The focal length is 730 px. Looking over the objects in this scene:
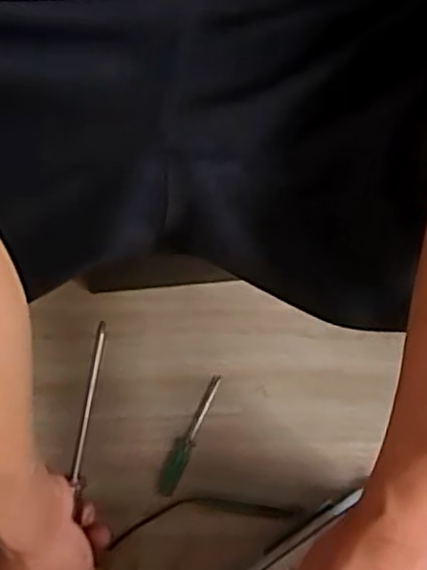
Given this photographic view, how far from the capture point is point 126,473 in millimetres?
656

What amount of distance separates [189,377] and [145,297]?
0.282ft

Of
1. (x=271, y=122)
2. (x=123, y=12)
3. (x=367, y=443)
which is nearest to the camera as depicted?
(x=123, y=12)

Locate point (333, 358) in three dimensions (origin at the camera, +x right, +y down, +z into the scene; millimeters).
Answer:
(111, 68, 666)

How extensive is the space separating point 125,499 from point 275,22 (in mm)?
451

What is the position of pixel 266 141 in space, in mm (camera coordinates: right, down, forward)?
(27, -73, 377)

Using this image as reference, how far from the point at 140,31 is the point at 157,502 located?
1.461 feet

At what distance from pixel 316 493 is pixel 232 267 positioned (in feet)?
0.991

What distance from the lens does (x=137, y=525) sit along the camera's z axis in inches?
25.33

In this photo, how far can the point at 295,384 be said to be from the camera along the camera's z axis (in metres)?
0.671

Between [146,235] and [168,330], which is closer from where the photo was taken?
[146,235]

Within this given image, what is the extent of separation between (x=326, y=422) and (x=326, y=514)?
0.201 meters

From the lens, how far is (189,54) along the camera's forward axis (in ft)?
1.118

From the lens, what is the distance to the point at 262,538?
0.633 metres

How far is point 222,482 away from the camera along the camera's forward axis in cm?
66.3

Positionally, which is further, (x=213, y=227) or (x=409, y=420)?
(x=213, y=227)

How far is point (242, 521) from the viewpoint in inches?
25.41

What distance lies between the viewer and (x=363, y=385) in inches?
25.61

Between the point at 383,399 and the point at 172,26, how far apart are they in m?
0.412

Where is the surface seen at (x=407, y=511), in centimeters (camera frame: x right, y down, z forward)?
(9.6, 11.1, 35.2)

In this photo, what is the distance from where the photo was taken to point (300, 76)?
1.178 feet

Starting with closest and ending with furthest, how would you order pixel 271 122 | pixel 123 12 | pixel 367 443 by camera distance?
pixel 123 12, pixel 271 122, pixel 367 443
